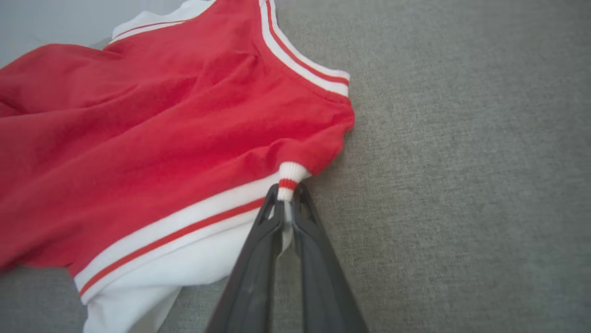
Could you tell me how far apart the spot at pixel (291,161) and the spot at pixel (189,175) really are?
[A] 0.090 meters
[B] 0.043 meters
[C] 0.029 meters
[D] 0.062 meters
D
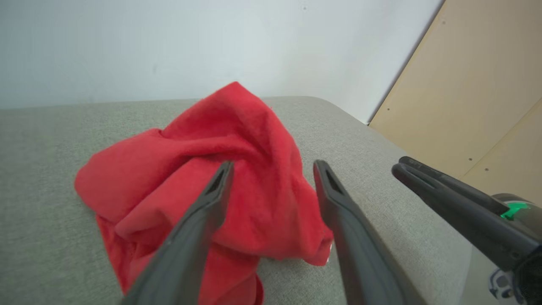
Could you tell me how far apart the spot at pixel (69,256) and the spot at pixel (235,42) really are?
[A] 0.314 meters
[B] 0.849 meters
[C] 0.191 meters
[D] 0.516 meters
D
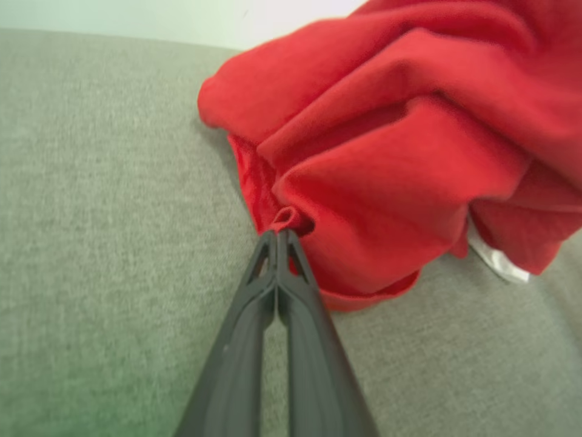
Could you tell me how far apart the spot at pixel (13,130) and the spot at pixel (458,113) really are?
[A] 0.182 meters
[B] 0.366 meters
A
